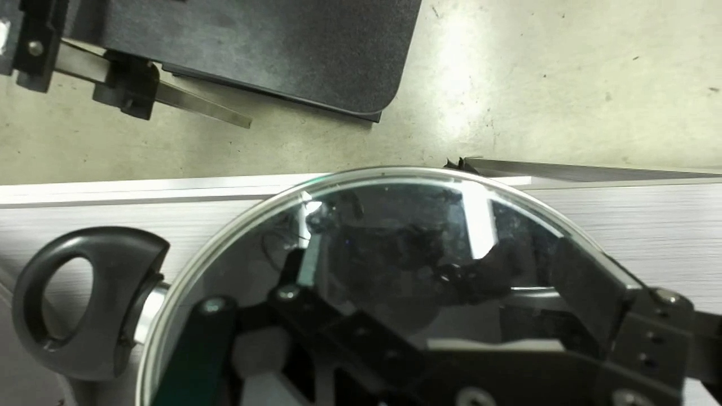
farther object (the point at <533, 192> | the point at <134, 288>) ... The point at <533, 192>
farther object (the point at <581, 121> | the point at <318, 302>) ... The point at <581, 121>
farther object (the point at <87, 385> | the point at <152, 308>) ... The point at <87, 385>
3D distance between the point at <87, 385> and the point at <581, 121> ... 1440 millimeters
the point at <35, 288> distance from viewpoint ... 201 millimeters
